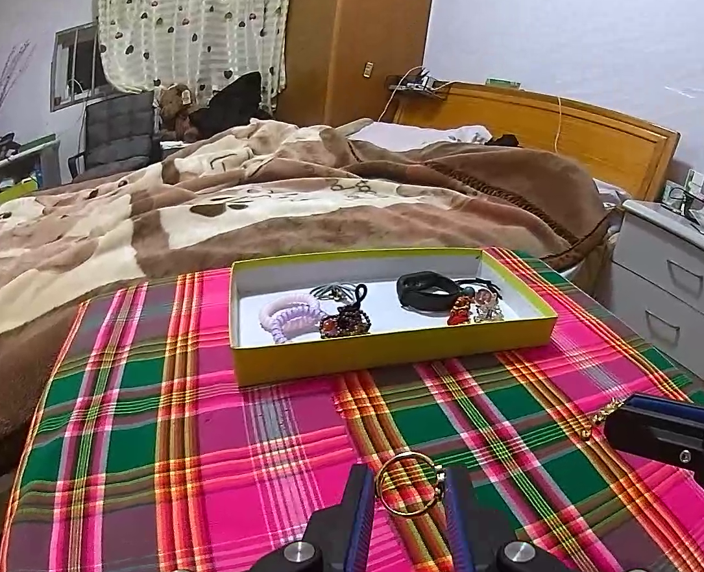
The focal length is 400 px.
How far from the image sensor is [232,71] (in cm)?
231.6

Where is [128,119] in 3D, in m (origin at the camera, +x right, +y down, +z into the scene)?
(-1.366, -1.071, 2.000)

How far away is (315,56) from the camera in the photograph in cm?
197.3

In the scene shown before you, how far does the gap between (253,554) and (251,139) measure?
4.636ft

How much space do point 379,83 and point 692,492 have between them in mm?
2208

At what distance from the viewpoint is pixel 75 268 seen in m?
0.590

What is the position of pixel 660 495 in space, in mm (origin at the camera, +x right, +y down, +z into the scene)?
(209, 134, 182)

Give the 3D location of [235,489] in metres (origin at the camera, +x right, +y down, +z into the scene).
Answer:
(-0.070, 0.111, 0.198)

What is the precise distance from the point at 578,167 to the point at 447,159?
0.369 metres

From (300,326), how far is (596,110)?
55.23 inches

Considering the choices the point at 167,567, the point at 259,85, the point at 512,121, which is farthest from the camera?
the point at 259,85

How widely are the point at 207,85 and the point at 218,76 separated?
0.292 feet

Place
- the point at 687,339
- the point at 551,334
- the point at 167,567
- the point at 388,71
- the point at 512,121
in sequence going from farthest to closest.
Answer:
the point at 388,71
the point at 512,121
the point at 687,339
the point at 551,334
the point at 167,567

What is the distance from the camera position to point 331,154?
4.387 feet

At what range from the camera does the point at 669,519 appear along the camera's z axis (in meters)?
0.164

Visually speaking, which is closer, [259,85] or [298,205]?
[298,205]

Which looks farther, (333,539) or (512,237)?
(512,237)

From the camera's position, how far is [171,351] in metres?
0.315

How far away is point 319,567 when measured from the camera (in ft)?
0.211

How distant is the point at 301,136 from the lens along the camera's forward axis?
4.552ft

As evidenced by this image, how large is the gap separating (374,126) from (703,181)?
1447mm

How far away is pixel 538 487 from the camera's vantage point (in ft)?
0.657

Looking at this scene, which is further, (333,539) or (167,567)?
(167,567)
